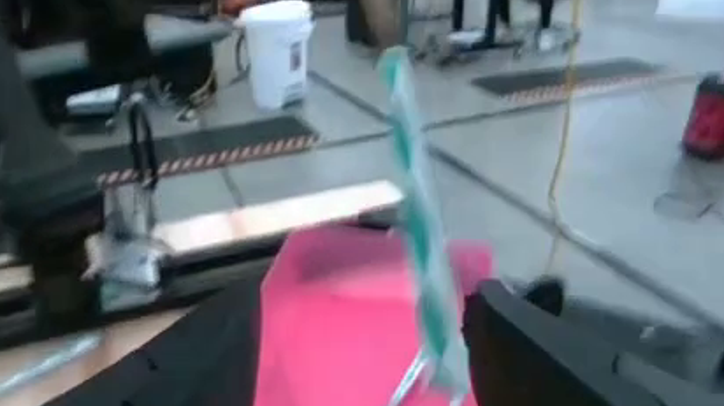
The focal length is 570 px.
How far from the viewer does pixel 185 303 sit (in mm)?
540

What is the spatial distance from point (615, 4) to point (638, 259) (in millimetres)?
4400

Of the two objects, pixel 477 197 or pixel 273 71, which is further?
pixel 273 71

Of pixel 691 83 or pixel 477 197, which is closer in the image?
pixel 477 197

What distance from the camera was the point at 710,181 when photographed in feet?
9.081

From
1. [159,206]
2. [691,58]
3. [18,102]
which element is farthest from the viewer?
[691,58]

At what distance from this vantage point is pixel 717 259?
221.4 centimetres

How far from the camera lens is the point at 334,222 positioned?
67.4 centimetres

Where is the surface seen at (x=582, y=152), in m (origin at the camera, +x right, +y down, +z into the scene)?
(1.140, -0.265, 3.088)

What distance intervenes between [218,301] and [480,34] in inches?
190.22

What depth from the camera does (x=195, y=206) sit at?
2521 millimetres

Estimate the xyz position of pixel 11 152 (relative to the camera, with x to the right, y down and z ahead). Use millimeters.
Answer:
(-279, -41, 427)

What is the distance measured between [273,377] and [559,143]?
296.2 cm

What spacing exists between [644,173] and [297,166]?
66.20 inches

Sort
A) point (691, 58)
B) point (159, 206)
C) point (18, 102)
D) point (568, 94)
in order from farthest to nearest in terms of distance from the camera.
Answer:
point (691, 58)
point (568, 94)
point (159, 206)
point (18, 102)

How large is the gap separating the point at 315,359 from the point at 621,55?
4708 mm

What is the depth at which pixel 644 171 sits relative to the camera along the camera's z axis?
2.866 m

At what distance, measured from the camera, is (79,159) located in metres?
0.467

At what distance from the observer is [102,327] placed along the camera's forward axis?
1.683 ft

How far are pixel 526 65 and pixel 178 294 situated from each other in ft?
13.910

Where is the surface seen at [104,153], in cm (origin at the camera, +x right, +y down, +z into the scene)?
(-134.7, -25.8, 286.4)

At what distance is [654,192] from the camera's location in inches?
105.58

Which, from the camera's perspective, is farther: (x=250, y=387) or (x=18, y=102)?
(x=18, y=102)
